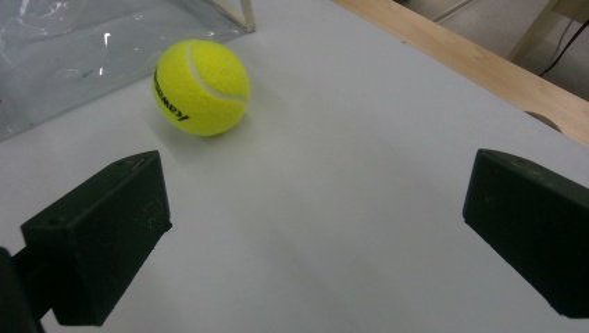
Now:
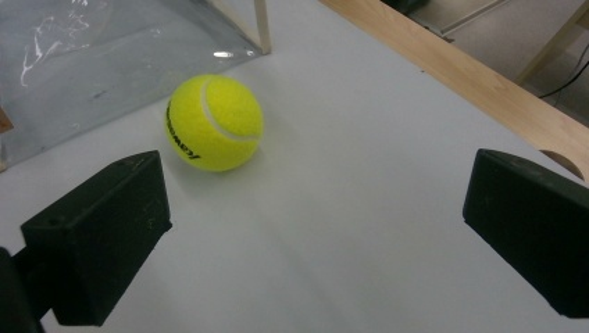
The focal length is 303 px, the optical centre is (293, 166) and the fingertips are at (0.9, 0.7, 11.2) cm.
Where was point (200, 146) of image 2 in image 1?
[189, 105]
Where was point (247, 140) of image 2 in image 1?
[235, 100]
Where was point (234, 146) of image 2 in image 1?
[221, 105]
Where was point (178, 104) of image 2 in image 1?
[165, 66]
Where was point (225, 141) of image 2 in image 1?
[213, 99]
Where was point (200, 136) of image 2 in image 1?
[188, 95]
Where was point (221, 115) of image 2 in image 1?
[208, 74]
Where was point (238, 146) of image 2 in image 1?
[226, 105]
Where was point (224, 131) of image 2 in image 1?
[211, 89]
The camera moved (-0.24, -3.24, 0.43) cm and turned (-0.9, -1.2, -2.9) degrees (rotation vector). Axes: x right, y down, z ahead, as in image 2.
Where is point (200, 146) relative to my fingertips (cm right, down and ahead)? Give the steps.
Same point in image 1: (189, 105)
Lens distortion: small
Without the rotation = (189, 105) rotated by (0.9, 1.2, 2.9) degrees = (199, 95)
Parallax in y = 95 − 146 = -51 px
Pixels from centre = 95 − 166 = -71 px
Depth = (focal length × move down − pixels from centre × move ahead) ÷ parallax = (303 × (-3.24) − (-71) × 0.43) ÷ (-51) = (-981.72 − (-30.53)) ÷ (-51) = -951.19 ÷ (-51) = 18.7 cm
Right of the camera = (x − centre x) × depth ÷ focal length = (200 − 293) × 18.7 ÷ 303 = -5.7 cm
Down from the camera = (y − centre y) × depth ÷ focal length = (146 − 166) × 18.7 ÷ 303 = -1.2 cm
Offset = (right, down, depth) − fingertips = (-5.7, -1.2, 18.7) − (0.9, 0.7, 11.2) = (-6.6, -1.9, 7.5) cm
Is that point where the fingertips would close? no
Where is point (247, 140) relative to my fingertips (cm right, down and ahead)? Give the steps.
Same point in image 1: (235, 100)
Lens distortion: small
Without the rotation = (235, 100) rotated by (0.9, 1.2, 2.9) degrees = (245, 93)
Parallax in y = 93 − 140 = -47 px
Pixels from centre = 93 − 166 = -73 px
Depth = (focal length × move down − pixels from centre × move ahead) ÷ parallax = (303 × (-3.24) − (-73) × 0.43) ÷ (-47) = (-981.72 − (-31.39)) ÷ (-47) = -950.33 ÷ (-47) = 20.2 cm
Right of the camera = (x − centre x) × depth ÷ focal length = (247 − 293) × 20.2 ÷ 303 = -3.1 cm
Down from the camera = (y − centre y) × depth ÷ focal length = (140 − 166) × 20.2 ÷ 303 = -1.7 cm
Offset = (right, down, depth) − fingertips = (-3.1, -1.7, 20.2) − (0.9, 0.7, 11.2) = (-4.0, -2.4, 9.0) cm
Is that point where the fingertips would close? no
